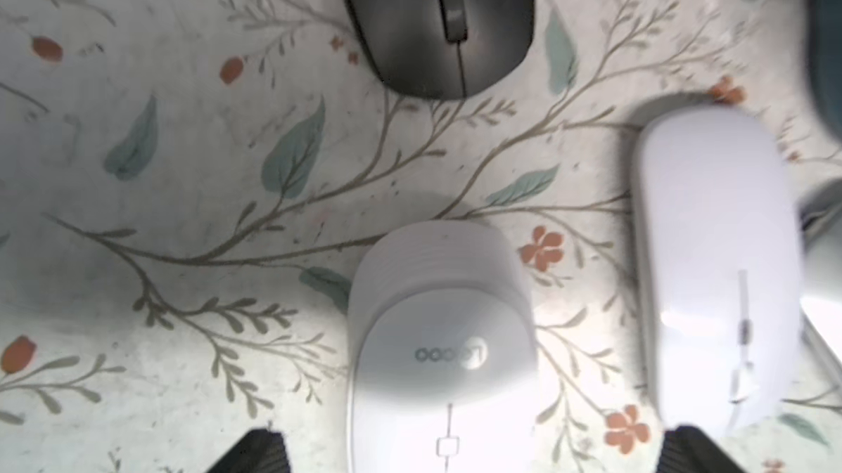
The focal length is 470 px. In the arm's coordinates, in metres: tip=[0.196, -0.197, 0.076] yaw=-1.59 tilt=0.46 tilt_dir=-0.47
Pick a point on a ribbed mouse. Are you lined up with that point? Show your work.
Ribbed mouse: at (444, 384)
Where the gripper would land: (437, 372)
Offset right in the image ≈ 0.002 m
Offset up in the image ≈ -0.004 m
Image right, in the arm's axes = (cos(yaw), sin(yaw)) = (cos(-1.59), sin(-1.59)) = (-0.019, -1.000)
Image up, in the arm's axes = (-sin(yaw), cos(yaw)) = (1.000, -0.019)
Move = offset right × image right + offset up × image up = 0.002 × (-0.019, -1.000) + (-0.004) × (1.000, -0.019) = (-0.004, -0.002) m
Target = tip + move = (0.196, -0.197) + (-0.004, -0.002) = (0.192, -0.199) m
Distance to move = √((-0.004)² + (-0.002)²) = 0.004 m
Lined up (within 0.02 m)? 0.004 < 0.02, so yes
